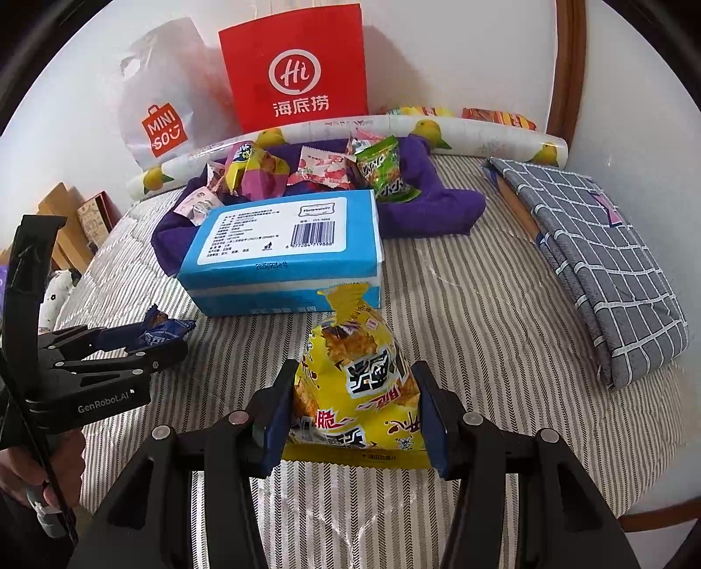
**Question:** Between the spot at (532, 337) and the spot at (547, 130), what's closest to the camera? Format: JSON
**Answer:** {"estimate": "spot at (532, 337)"}

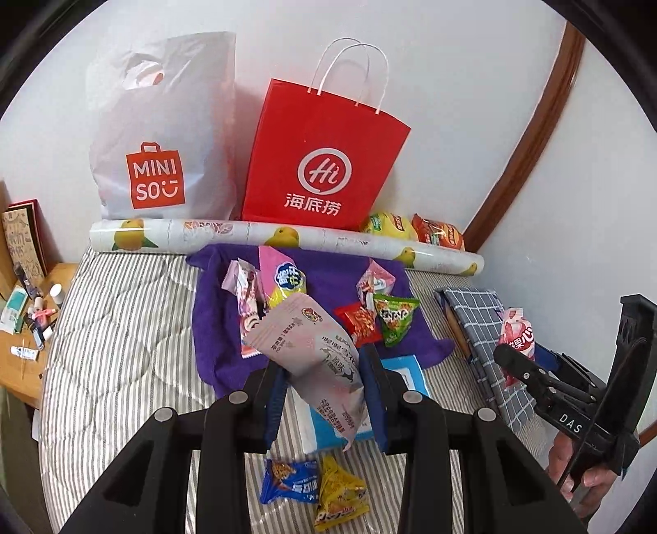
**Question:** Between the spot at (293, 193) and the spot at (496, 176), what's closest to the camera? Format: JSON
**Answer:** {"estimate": "spot at (293, 193)"}

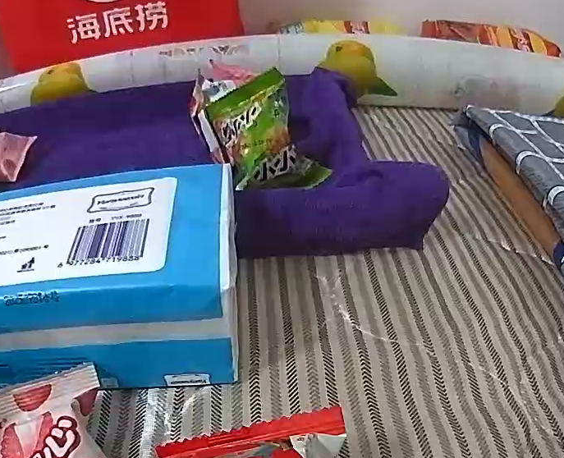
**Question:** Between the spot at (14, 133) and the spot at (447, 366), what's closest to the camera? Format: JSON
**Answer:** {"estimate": "spot at (447, 366)"}

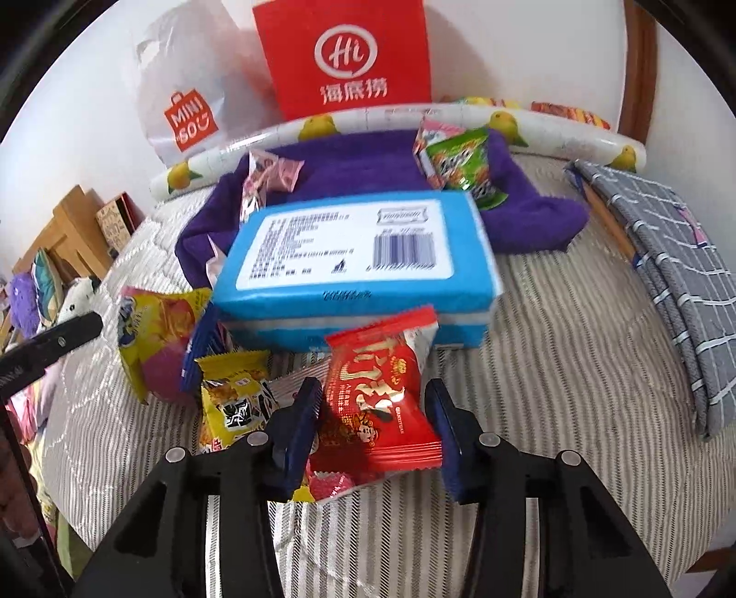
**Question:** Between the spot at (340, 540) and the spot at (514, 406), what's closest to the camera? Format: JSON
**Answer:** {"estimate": "spot at (340, 540)"}

